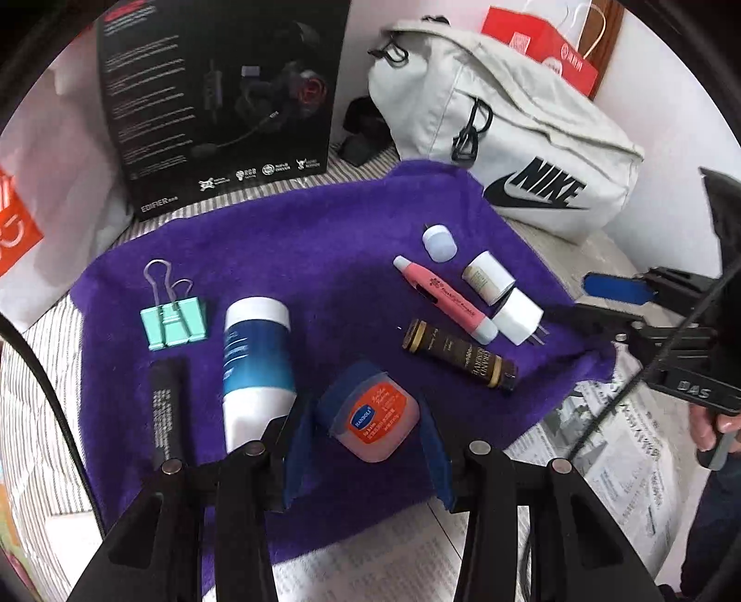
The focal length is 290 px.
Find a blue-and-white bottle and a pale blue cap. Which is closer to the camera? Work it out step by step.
Blue-and-white bottle: pixel (257, 361), depth ≈ 12.1 cm
Pale blue cap: pixel (439, 243), depth ≈ 20.8 cm
Compare the depths: 12.1 < 20.8
Closer: blue-and-white bottle
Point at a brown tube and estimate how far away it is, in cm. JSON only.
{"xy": [459, 357], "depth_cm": 16.6}
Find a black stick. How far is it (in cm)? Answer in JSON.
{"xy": [166, 408], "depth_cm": 12.0}
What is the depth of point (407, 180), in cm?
22.7
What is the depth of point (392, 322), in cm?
18.3
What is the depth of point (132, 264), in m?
0.148
